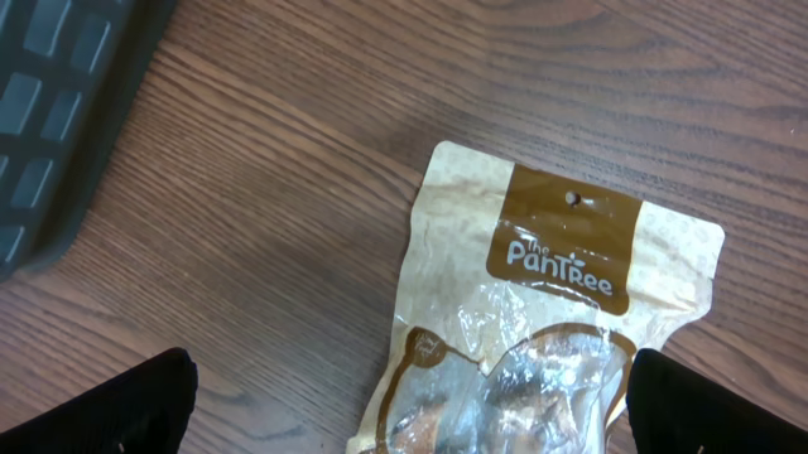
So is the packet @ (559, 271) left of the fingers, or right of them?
Right.

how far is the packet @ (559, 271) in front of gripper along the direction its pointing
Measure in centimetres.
9.7 centimetres from the fingertips.

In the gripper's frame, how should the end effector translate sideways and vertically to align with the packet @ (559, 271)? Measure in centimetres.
It's 7.5 centimetres right and 3.3 centimetres down in the gripper's frame.

